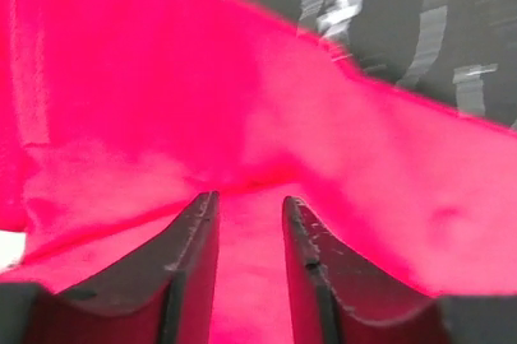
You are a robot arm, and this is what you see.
Which side edge, right or left, could the cloth at pixel (118, 91) reach with the shorter sideways trip? Format: JSON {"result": "left"}
If this image were projected onto a see-through screen, is the cloth at pixel (118, 91) on the left or right for viewers behind the screen? Format: JSON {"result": "right"}
